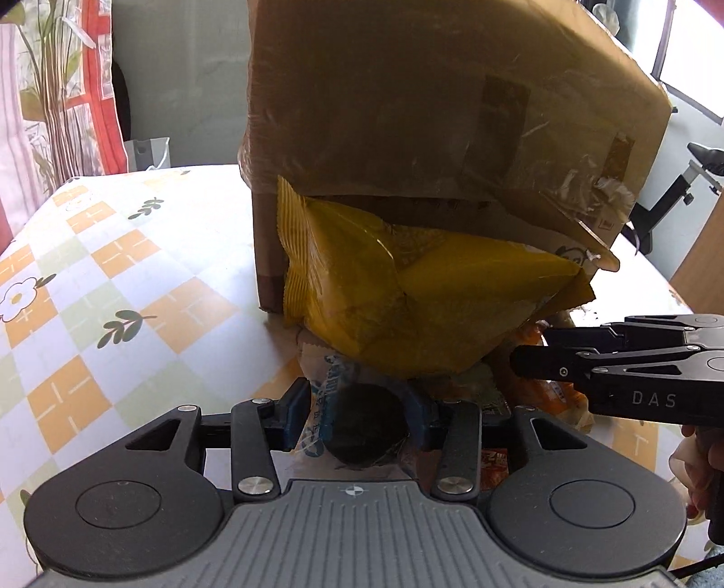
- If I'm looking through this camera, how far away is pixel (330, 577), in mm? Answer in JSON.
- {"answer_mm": 39}
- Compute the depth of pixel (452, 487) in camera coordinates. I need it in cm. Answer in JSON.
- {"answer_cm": 6}
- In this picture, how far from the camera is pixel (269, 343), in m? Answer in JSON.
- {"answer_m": 0.21}
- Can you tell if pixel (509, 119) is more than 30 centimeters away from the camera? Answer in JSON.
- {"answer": false}
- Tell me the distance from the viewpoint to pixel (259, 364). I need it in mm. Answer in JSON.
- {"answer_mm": 197}
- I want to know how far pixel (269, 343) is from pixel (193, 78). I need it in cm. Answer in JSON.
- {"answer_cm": 130}
